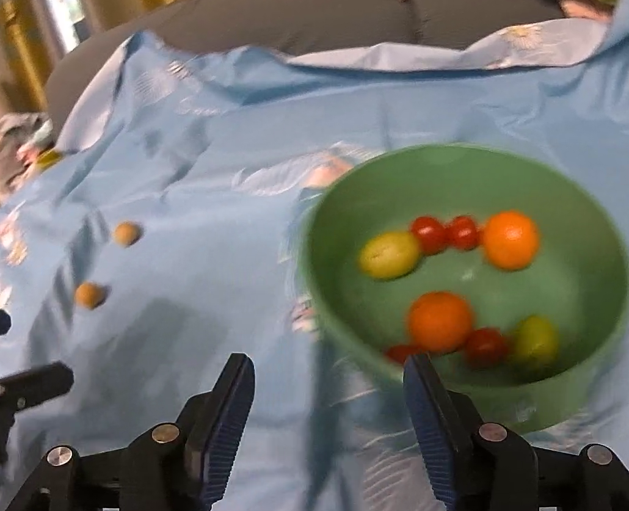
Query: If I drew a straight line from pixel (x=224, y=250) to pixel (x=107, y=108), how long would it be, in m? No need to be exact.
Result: Roughly 0.49 meters.
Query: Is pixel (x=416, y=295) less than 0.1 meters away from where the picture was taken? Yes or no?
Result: No.
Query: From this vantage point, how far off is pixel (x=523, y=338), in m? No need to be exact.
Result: Roughly 0.20 meters.
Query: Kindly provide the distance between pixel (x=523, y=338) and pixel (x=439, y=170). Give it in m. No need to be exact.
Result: Roughly 0.15 meters.
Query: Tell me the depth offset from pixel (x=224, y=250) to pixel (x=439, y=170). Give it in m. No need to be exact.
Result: Roughly -0.07 meters.
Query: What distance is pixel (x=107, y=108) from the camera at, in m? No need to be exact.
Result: Roughly 0.60 meters.
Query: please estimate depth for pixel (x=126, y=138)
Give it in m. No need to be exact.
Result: Roughly 0.56 meters.
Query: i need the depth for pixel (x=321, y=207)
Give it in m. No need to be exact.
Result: Roughly 0.24 meters.
